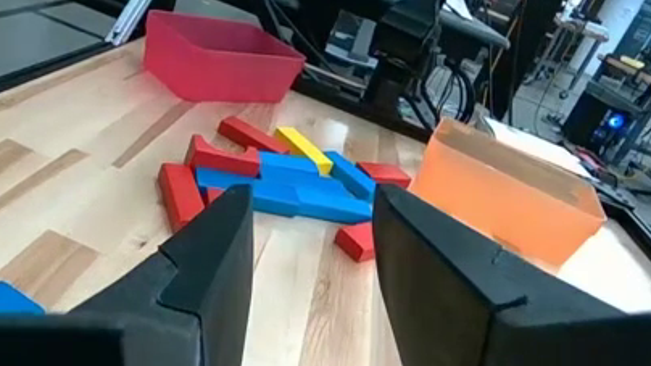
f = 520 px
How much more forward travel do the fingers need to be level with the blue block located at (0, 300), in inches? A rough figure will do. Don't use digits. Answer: Four inches
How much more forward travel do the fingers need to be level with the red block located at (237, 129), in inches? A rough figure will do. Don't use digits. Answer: Sixteen inches
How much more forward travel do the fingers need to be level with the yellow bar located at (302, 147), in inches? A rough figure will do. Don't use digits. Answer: Sixteen inches
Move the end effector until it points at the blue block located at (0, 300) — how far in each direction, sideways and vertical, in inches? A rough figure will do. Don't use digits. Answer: Five inches to the left and four inches down
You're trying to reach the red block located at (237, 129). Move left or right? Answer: Left
